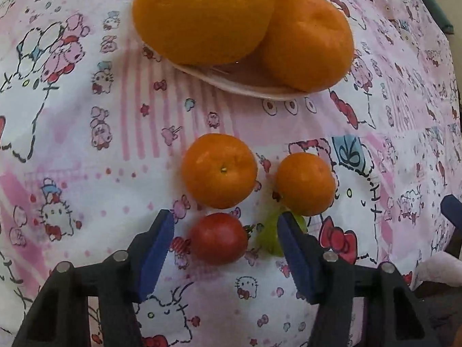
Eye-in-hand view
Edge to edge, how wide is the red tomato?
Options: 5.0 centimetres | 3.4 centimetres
3.4 centimetres
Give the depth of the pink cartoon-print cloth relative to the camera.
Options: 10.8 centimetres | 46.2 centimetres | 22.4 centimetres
10.8 centimetres
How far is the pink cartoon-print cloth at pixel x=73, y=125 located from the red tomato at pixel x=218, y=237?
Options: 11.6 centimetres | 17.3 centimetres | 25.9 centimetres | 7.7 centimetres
11.6 centimetres
